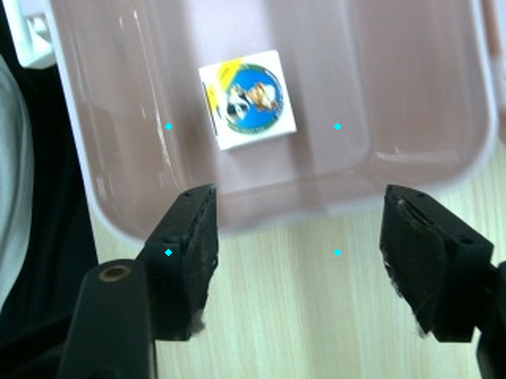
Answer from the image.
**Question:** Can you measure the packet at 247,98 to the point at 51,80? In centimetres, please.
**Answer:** About 23.2 cm apart.

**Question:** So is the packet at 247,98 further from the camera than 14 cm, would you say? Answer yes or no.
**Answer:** yes

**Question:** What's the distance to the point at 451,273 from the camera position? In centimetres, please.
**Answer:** That's 6.8 cm.

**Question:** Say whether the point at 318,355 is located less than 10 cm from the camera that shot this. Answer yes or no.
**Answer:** no

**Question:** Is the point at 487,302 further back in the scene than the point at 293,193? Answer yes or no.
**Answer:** no

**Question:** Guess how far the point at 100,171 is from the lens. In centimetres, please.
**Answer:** The point at 100,171 sits about 15.7 cm away.

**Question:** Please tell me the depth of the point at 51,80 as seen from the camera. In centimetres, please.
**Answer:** The point at 51,80 sits about 34.0 cm away.

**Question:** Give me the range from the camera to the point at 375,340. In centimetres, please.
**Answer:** Somewhere near 26.5 cm.

